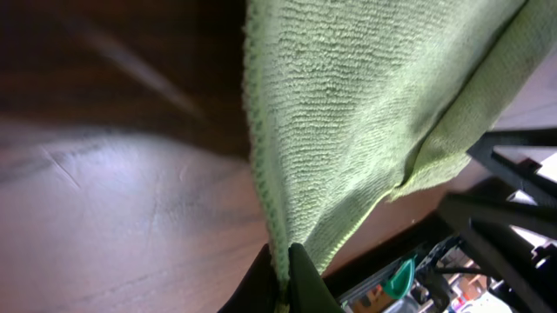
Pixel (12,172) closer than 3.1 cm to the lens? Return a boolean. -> false
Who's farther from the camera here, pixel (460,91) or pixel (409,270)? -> pixel (409,270)
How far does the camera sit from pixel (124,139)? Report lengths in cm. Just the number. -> 7.7
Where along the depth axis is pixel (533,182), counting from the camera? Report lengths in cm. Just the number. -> 16.5
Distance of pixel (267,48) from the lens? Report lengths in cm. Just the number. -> 7.8
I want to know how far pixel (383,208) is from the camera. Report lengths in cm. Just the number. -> 21.3
